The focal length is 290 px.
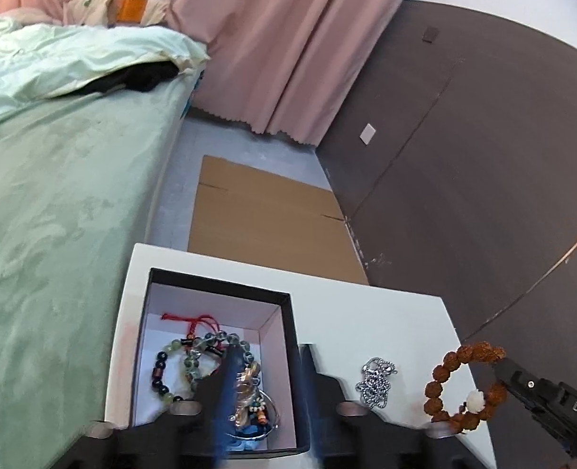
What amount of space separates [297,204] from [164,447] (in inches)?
48.66

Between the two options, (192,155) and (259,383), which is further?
(192,155)

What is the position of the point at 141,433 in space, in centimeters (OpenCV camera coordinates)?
(-4.0, 5.3, 5.8)

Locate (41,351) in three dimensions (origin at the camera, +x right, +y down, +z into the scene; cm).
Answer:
(-18.2, 7.9, 14.4)

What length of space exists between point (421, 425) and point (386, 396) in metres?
0.059

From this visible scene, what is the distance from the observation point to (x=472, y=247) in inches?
28.31

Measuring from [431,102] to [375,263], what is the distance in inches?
27.02

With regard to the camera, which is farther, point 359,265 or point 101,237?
point 359,265

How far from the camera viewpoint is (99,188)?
287mm

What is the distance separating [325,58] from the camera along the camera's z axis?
132.1 cm

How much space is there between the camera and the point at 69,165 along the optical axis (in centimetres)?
28.8

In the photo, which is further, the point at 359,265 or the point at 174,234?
the point at 359,265

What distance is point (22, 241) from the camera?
7.54 inches

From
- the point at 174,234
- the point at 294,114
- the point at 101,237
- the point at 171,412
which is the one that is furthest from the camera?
the point at 294,114

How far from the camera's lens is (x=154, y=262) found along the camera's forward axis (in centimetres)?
24.7

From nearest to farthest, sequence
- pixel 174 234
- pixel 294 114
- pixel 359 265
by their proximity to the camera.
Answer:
pixel 174 234, pixel 359 265, pixel 294 114

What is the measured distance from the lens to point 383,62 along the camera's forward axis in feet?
4.213

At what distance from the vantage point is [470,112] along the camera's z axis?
78.9 cm

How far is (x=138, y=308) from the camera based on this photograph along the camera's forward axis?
0.208m

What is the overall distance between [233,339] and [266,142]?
5.074 feet

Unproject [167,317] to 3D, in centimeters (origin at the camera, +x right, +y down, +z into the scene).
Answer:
(-9.6, 6.4, 21.1)

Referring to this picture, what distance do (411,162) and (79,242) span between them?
3.531 feet

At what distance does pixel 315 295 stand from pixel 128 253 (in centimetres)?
20.2
